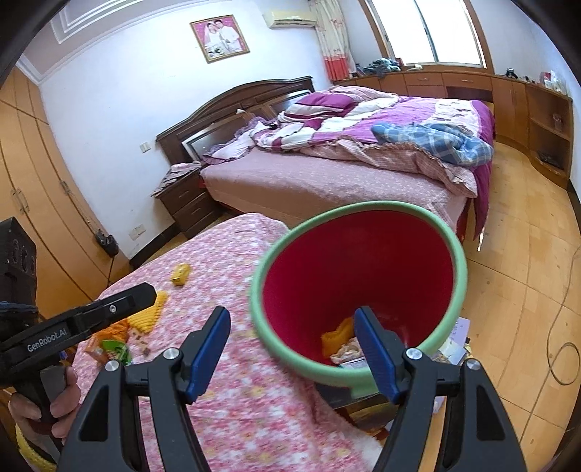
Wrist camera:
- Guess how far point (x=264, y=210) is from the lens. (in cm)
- Estimated at 117.1 cm.
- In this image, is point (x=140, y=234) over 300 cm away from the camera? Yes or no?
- no
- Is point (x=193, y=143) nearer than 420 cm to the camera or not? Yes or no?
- yes
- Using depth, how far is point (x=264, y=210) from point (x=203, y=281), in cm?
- That's roughly 86.1 cm.
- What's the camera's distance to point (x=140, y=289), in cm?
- Depth: 13.6 cm.
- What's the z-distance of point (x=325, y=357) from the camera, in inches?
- Maybe 14.6 in.
